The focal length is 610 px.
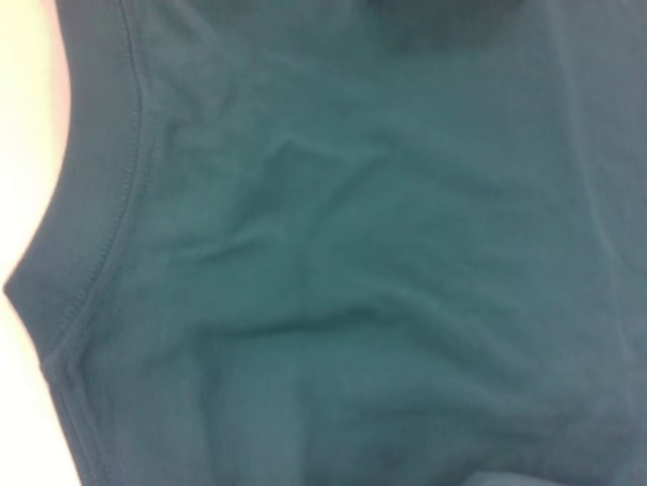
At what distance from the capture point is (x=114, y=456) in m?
0.214

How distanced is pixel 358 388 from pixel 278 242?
69 millimetres

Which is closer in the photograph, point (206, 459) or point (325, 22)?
point (206, 459)

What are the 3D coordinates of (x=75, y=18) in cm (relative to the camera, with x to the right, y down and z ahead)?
(-9.5, -8.4, 23.1)

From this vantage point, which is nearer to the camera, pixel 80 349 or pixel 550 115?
pixel 80 349

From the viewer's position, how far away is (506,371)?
29.5 cm

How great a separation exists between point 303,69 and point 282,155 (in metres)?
0.044

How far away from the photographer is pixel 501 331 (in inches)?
11.78

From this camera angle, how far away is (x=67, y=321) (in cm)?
21.2

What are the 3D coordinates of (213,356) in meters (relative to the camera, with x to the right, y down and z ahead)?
(-0.044, 0.043, 0.233)

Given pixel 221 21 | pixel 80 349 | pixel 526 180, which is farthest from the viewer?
pixel 526 180

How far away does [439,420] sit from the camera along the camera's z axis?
0.899 ft

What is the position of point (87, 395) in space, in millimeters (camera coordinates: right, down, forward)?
(-83, 52, 212)

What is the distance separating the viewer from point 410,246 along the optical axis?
284 mm

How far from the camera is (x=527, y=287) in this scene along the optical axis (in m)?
0.314

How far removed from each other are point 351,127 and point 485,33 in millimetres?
109

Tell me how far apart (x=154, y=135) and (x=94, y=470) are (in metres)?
0.121

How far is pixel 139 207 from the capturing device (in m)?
0.228

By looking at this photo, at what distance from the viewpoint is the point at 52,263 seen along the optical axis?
0.703 feet

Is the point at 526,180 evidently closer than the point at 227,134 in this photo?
No

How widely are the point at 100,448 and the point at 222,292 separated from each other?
0.068 meters

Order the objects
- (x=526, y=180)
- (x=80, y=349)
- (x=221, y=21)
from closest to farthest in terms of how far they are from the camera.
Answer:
(x=80, y=349)
(x=221, y=21)
(x=526, y=180)

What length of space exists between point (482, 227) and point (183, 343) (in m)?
0.159
